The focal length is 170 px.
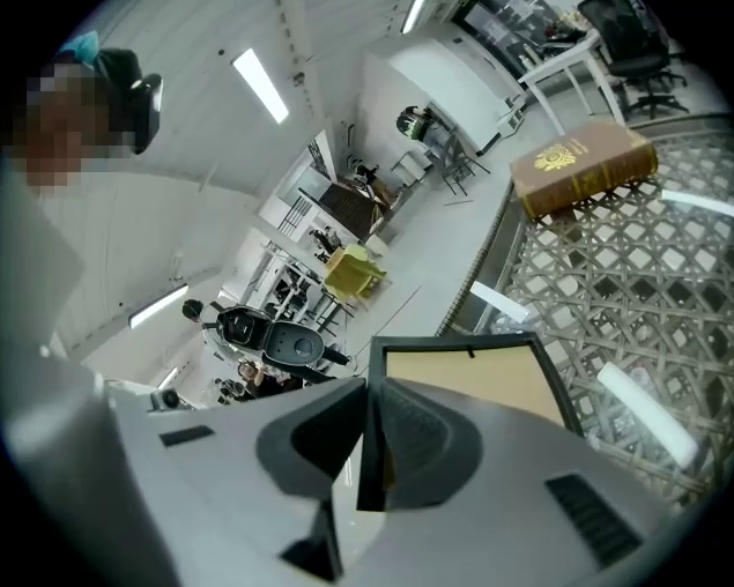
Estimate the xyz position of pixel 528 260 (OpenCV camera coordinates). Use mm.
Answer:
(218, -44, 182)

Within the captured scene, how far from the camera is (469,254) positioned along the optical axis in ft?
4.160

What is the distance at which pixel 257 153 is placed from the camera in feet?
6.739

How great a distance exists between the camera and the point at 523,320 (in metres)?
0.155

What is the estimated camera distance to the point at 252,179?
2464mm

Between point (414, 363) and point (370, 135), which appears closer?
point (414, 363)

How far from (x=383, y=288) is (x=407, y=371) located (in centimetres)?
220.1

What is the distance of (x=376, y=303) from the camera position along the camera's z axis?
85.95 inches

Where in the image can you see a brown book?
(584, 165)

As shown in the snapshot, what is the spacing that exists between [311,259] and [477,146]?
3.788 m

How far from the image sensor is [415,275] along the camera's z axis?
179.2cm

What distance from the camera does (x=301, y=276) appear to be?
3.089 metres

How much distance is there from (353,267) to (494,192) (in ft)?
5.867

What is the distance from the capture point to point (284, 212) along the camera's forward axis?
609.3 cm

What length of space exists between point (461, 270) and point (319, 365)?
2.023m

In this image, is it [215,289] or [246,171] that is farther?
[215,289]

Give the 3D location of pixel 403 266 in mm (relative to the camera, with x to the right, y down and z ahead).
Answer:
(470, -346, 2175)

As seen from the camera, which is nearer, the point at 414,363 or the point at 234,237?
the point at 414,363
